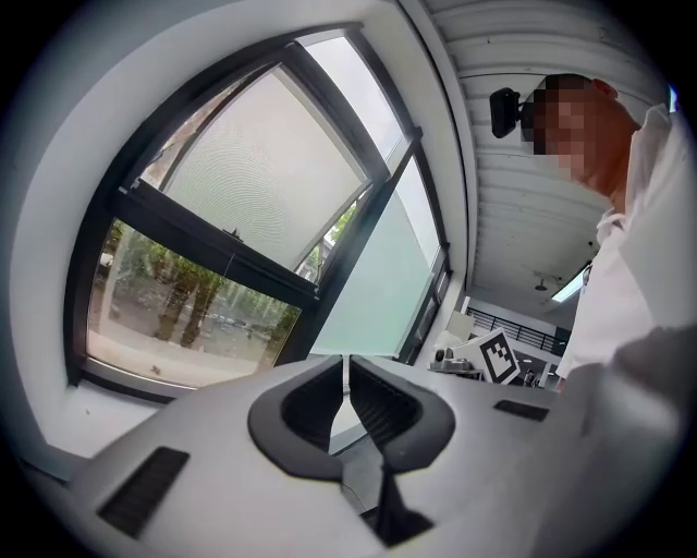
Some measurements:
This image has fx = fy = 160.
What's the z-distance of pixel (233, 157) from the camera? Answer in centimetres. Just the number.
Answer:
54.1
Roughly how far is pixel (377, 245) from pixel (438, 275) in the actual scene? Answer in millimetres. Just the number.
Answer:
1479
